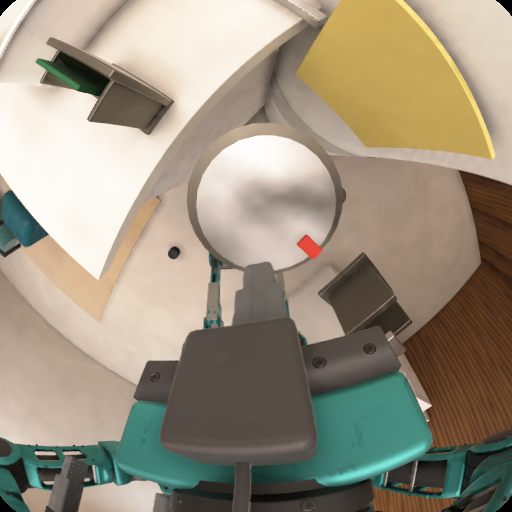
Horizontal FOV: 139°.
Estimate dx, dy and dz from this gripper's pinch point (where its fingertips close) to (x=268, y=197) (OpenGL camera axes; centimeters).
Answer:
(0.9, 7.6, -5.0)

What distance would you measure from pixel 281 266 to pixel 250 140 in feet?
0.463

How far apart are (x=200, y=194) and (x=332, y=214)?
14.1cm

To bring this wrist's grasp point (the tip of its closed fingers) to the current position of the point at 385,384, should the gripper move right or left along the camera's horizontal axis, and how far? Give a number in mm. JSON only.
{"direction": "right", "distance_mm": 33}

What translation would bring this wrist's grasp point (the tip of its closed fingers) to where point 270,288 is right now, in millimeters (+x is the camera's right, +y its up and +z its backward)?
(4, -1, 38)

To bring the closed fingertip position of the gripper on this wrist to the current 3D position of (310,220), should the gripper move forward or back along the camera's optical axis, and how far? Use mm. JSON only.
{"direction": "forward", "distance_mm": 61}

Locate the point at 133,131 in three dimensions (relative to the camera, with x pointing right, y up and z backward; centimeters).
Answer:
(-14.7, 15.0, -19.4)

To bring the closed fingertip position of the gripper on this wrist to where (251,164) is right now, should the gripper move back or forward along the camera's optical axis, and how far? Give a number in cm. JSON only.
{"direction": "forward", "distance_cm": 3.5}

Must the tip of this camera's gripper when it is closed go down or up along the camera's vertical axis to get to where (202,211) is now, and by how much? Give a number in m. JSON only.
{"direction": "up", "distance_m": 0.063}

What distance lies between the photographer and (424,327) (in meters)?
1.687

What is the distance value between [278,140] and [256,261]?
0.132 metres

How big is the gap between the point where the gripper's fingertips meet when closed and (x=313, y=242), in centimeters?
9.4

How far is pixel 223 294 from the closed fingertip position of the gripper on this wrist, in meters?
1.310

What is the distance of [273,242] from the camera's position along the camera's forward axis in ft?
0.752

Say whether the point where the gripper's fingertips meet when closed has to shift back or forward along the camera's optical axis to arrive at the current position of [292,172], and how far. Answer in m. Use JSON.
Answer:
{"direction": "forward", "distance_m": 0.039}

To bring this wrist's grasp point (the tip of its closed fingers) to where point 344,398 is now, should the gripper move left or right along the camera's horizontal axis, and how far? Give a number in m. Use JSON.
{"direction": "right", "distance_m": 0.021}

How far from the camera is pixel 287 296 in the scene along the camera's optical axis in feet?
4.728

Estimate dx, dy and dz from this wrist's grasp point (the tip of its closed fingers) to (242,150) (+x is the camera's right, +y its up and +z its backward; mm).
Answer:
(-17, 118, -28)

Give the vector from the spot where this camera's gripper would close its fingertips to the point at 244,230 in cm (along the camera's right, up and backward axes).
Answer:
(-1.6, 4.4, -6.5)

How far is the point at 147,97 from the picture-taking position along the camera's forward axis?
5.59 inches
